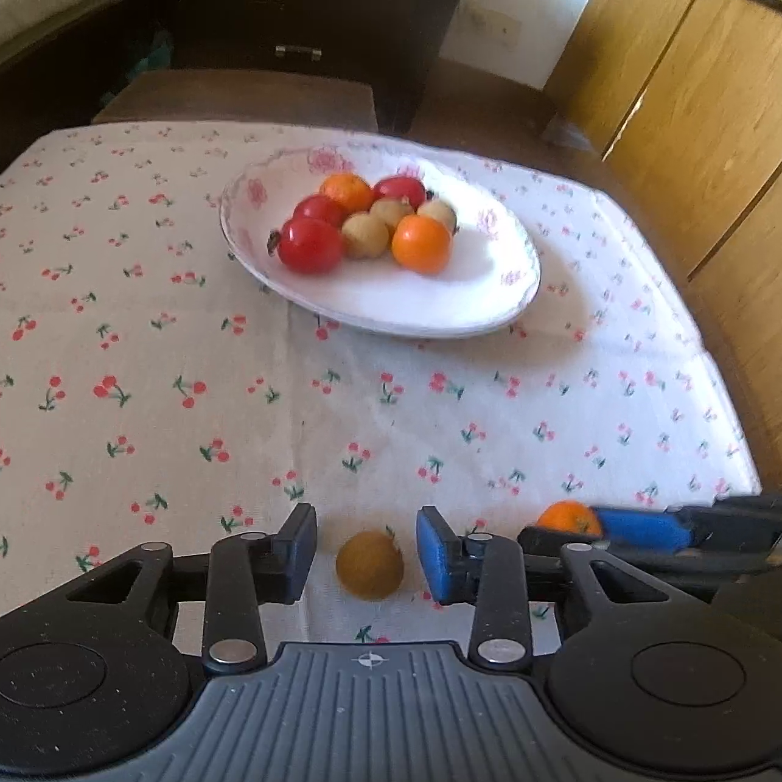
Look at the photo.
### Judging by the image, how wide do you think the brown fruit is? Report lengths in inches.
1.0 inches

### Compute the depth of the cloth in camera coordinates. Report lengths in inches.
7.4 inches

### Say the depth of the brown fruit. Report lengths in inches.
6.0 inches

